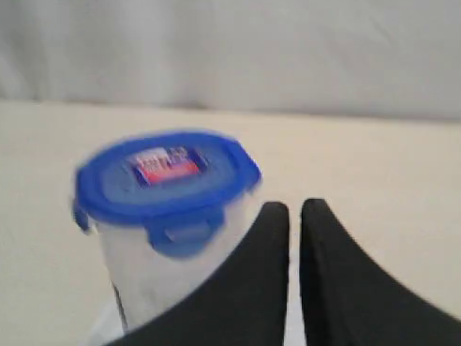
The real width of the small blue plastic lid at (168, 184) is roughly 7.2cm.
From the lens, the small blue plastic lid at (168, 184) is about 21.1cm away.
